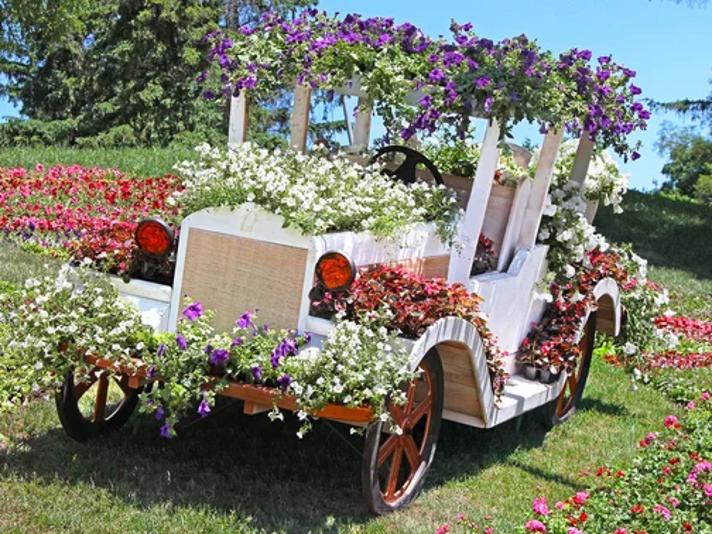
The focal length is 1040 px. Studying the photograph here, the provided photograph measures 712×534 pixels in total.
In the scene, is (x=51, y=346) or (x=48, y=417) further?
(x=48, y=417)

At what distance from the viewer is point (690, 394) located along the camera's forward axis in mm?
9024

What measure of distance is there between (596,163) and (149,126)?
79.1 feet

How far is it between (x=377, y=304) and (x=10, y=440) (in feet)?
7.12

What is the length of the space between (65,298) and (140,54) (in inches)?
1029

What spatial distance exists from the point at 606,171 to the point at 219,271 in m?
3.51

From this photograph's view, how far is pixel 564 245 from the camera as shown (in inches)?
260

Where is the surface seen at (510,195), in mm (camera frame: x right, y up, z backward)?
(890, 410, -5963)

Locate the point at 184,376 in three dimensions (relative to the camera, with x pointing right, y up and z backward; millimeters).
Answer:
(-745, -475, -4494)

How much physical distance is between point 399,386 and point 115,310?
136cm

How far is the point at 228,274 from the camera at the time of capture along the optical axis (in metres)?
4.80

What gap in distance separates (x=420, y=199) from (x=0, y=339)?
9.67ft

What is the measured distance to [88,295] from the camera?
4844mm

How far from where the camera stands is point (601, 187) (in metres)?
7.20

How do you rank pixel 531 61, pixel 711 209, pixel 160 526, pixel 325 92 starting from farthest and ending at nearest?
pixel 711 209 > pixel 325 92 > pixel 531 61 > pixel 160 526

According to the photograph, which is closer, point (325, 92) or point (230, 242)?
point (230, 242)

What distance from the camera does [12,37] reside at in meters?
28.0

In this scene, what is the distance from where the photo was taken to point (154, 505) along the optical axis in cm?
459

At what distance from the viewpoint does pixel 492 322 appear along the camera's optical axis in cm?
586

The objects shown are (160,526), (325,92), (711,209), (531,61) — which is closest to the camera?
(160,526)

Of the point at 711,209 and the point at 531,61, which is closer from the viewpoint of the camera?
the point at 531,61

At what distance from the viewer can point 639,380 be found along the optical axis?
9.54 meters

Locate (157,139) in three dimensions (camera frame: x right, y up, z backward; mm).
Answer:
(-5751, 3704, -30000)
